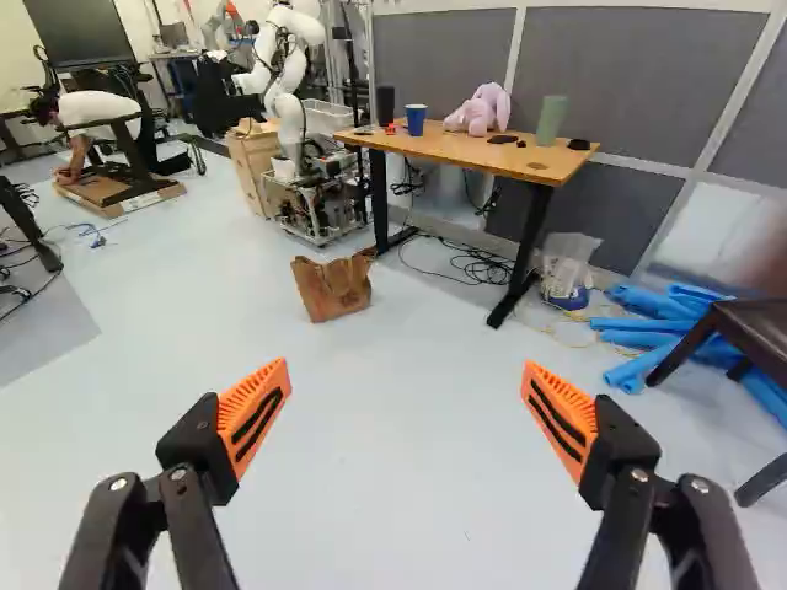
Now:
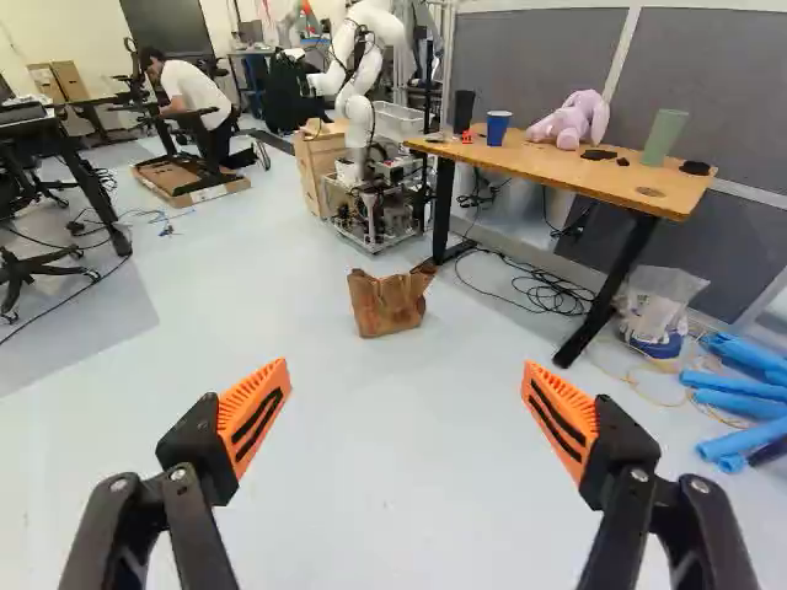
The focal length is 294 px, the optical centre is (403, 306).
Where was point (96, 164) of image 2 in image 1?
[14, 179]
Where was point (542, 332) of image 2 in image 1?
[476, 300]
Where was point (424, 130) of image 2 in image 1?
[354, 125]
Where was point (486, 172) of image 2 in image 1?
[413, 161]
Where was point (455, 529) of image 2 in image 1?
[406, 468]
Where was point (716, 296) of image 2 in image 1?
[614, 254]
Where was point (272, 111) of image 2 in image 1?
[202, 113]
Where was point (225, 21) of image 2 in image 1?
[145, 24]
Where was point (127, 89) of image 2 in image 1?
[40, 100]
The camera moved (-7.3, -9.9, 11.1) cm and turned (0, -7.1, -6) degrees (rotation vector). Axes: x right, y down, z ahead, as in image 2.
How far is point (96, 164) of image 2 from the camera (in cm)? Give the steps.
In image 1: (14, 179)
Lens distortion: too large to triangulate
Depth ≈ 344.3 cm
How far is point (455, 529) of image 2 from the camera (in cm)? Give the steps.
In image 1: (406, 468)
Lens distortion: small
With the camera's turn undone = (406, 468) rotated by (0, 7.1, 6) degrees = (425, 470)
Parallax in y = 470 − 529 = -59 px
Pixels from centre = 470 − 306 = 164 px
Depth = (focal length × move down − pixels from centre × move ahead) ÷ parallax = (294 × (-9.9) − 164 × 11.1) ÷ (-59) = (-2910.6 − 1820.4) ÷ (-59) = -4731 ÷ (-59) = 80.2 cm
